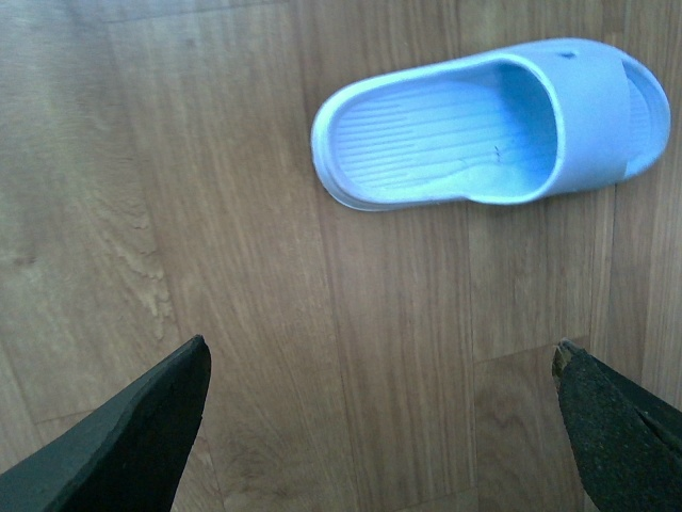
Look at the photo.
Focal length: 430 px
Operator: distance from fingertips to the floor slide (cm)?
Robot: 22.9
